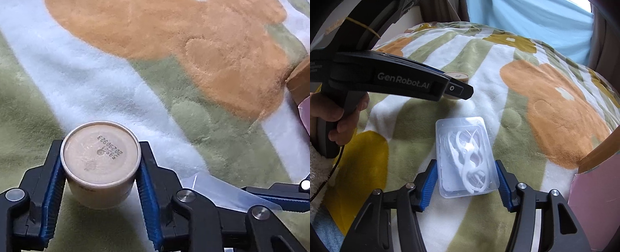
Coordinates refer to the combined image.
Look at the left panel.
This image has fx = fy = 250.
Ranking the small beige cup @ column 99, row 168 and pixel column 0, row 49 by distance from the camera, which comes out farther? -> pixel column 0, row 49
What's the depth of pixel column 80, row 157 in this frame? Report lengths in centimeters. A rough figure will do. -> 10 cm
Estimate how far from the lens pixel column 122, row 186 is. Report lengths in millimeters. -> 105 mm
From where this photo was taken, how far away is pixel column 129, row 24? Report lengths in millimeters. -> 194 mm
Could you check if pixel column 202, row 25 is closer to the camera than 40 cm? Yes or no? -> yes
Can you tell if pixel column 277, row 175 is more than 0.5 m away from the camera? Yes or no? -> no
